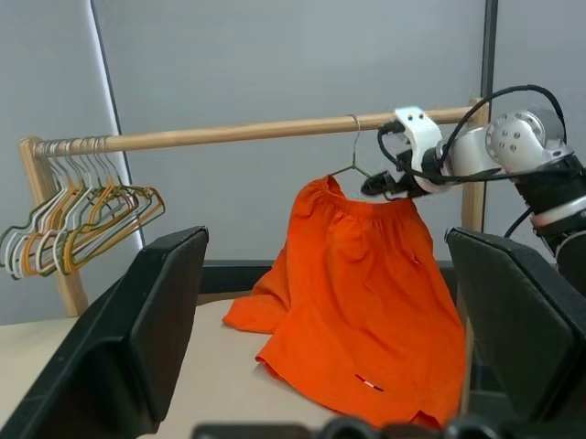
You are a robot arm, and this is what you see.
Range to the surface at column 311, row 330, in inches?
20.6in

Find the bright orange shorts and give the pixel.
column 365, row 284

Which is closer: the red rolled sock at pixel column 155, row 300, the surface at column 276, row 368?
I don't see a red rolled sock.

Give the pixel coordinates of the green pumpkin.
The camera can't see the green pumpkin from here.

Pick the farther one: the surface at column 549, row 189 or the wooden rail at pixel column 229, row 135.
the wooden rail at pixel column 229, row 135

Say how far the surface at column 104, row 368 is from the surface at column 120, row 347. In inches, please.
0.2in

